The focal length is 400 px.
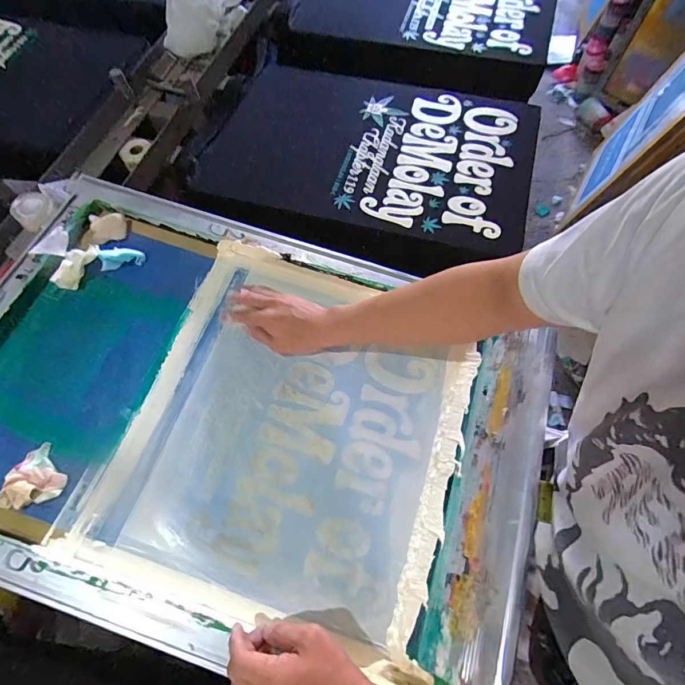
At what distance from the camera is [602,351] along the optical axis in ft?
1.067

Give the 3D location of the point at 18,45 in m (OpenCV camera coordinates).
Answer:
(-0.819, -0.751, 1.023)

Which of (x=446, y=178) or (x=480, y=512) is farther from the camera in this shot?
(x=446, y=178)

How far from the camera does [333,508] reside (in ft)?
1.640

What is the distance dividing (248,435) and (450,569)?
286 mm

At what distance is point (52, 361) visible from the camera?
1.852 feet

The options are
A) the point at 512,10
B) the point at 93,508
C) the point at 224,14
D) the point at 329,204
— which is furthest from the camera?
the point at 512,10

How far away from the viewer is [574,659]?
0.374 meters

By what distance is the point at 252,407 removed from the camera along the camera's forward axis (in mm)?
544

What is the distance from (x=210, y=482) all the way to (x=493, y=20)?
4.163 feet

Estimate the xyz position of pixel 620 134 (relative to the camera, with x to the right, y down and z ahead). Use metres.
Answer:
(1.166, -0.875, 1.691)

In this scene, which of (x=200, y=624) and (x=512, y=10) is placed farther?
(x=512, y=10)

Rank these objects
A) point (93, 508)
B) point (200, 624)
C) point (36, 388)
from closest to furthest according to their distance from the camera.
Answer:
point (200, 624) < point (93, 508) < point (36, 388)

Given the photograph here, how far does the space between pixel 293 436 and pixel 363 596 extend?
0.202 meters

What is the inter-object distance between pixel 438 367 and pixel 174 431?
1.224 ft

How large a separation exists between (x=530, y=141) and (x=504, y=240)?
27.2 cm

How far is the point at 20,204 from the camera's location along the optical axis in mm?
708

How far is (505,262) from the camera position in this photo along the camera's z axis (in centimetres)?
41.9

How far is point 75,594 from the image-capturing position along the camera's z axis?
1.416ft

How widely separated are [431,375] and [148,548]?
423 millimetres

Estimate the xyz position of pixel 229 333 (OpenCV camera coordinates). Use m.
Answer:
(-0.163, -0.013, 0.586)

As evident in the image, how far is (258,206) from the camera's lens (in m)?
0.773
